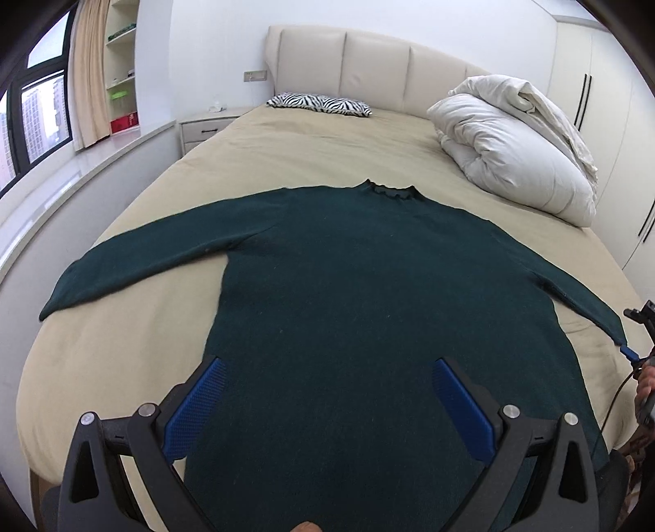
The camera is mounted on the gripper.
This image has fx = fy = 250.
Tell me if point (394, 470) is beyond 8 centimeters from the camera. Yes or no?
Yes.
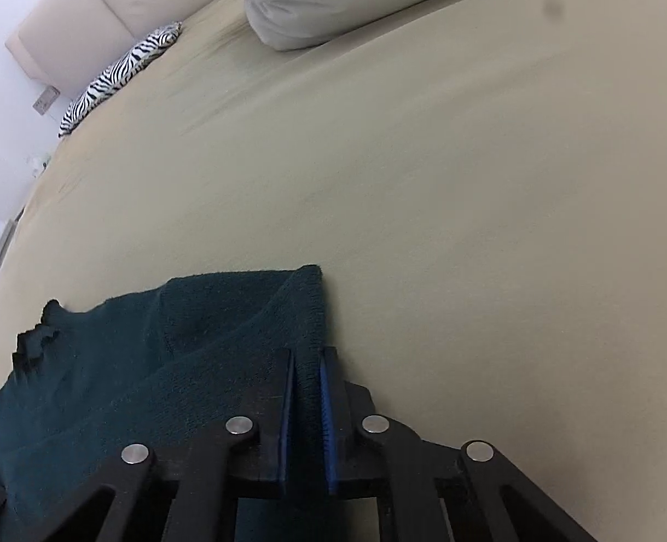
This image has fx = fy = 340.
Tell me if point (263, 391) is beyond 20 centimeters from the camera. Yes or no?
No.
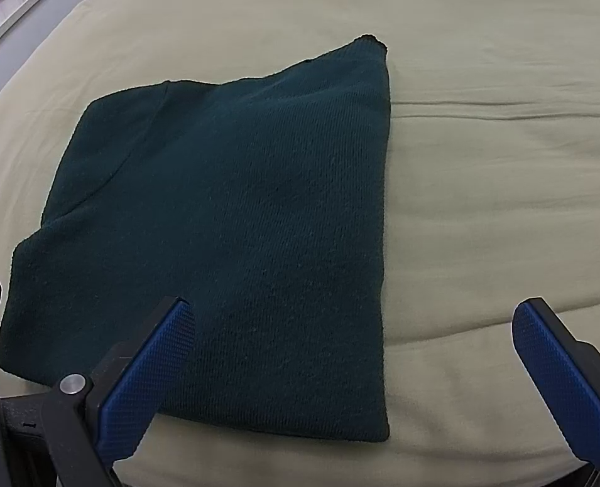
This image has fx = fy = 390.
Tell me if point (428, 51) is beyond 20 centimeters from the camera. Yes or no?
Yes.
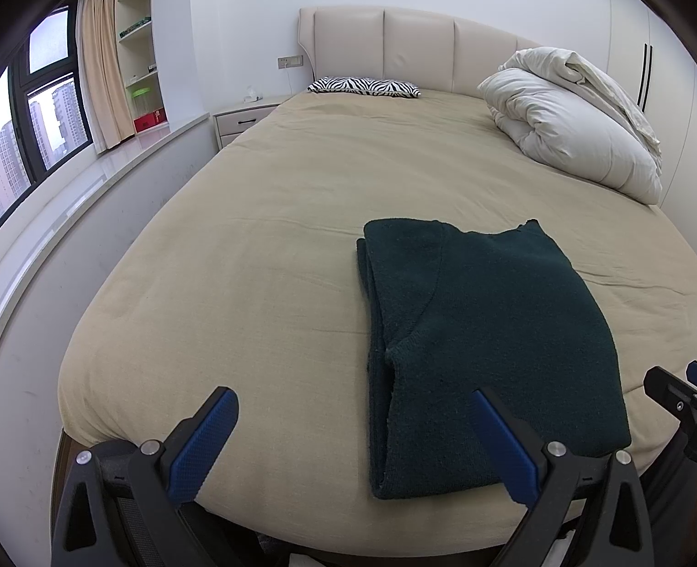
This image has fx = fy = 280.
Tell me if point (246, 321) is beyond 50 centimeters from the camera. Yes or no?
No.
